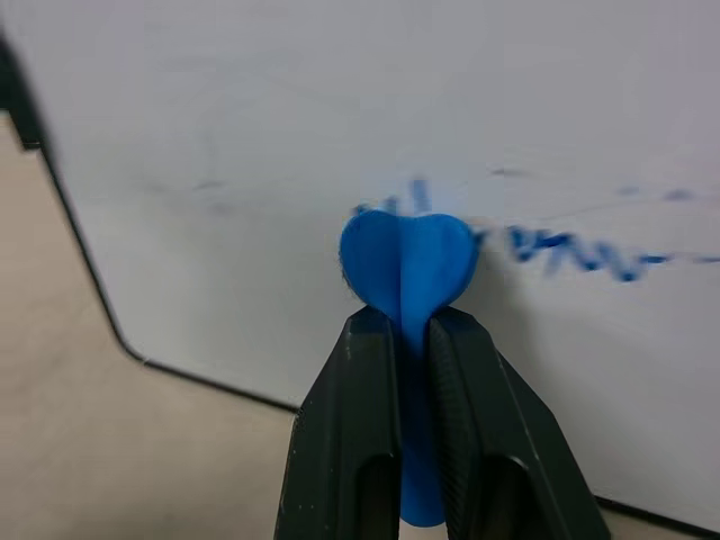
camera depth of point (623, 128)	78 millimetres.
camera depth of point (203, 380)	160 millimetres.
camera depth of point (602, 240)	88 millimetres.
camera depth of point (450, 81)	84 millimetres.
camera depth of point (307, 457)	61 millimetres.
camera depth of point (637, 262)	88 millimetres.
